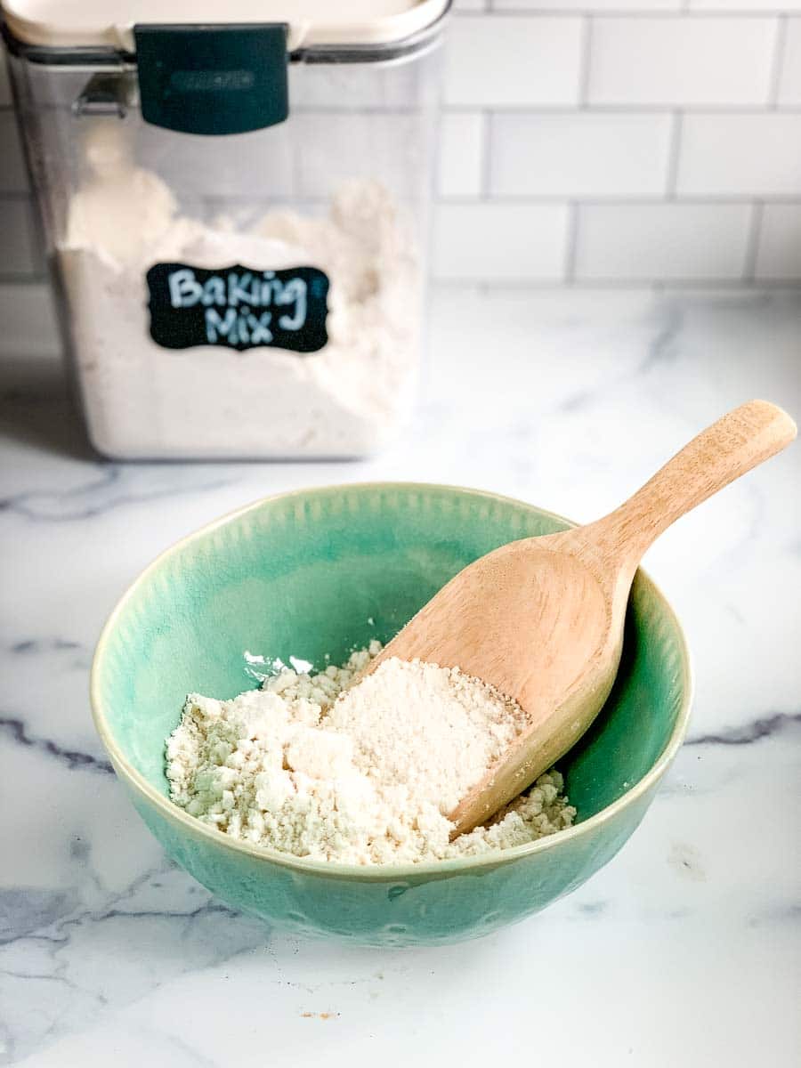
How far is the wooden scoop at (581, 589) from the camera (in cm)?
57.3
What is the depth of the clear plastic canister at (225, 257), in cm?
73.8
